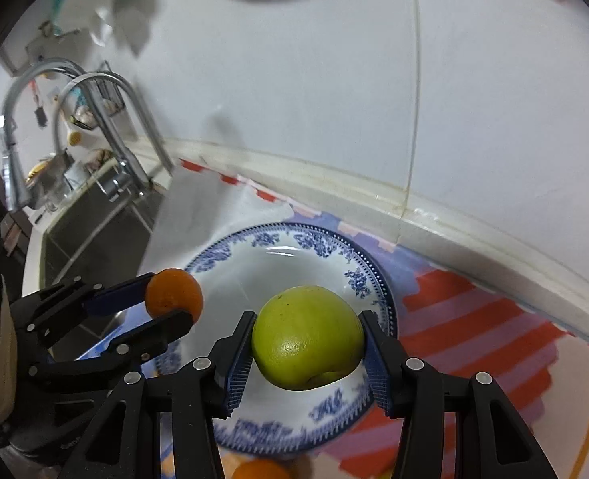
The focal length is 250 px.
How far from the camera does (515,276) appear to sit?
143 mm

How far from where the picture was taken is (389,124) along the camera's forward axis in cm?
15.9

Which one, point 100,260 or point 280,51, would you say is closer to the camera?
point 280,51

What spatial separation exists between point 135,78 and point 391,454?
0.646 m

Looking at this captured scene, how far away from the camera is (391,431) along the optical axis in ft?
0.418

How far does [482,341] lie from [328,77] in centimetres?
24.8

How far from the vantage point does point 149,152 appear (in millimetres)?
513

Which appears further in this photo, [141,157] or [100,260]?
[141,157]

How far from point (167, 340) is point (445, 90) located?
0.223 metres

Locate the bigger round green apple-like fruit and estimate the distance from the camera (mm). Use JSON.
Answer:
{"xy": [307, 341], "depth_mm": 83}

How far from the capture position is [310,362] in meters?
0.081

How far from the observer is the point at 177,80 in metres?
0.271

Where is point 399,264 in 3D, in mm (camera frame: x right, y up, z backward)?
(96, -23, -211)

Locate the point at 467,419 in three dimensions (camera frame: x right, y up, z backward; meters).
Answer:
(0.052, -0.055, -0.046)

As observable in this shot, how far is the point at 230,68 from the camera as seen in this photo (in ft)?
0.676

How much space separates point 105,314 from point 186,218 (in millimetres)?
161

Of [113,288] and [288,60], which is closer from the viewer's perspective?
[113,288]

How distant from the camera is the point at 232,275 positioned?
0.796ft
